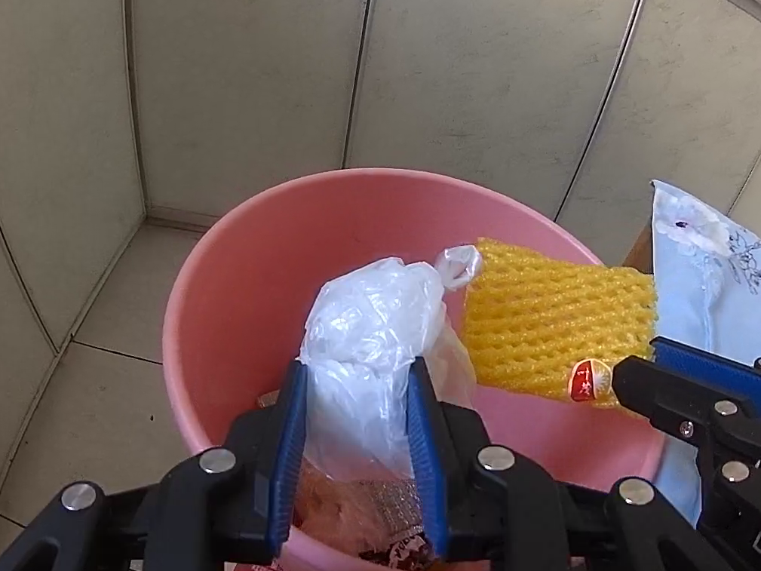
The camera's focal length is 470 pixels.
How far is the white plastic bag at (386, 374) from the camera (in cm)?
13.1
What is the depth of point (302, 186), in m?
0.242
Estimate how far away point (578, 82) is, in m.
0.632
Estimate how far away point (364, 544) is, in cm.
20.6
